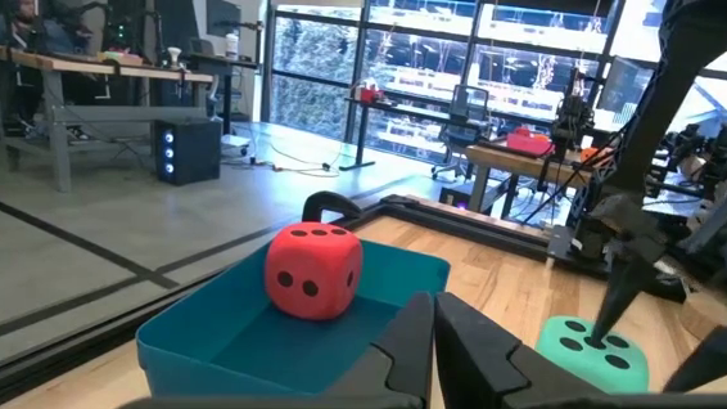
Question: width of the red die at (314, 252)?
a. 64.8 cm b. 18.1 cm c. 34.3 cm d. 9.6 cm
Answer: d

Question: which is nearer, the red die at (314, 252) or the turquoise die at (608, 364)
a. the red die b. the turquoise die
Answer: b

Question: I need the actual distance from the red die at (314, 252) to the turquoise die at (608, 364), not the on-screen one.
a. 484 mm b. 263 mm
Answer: b

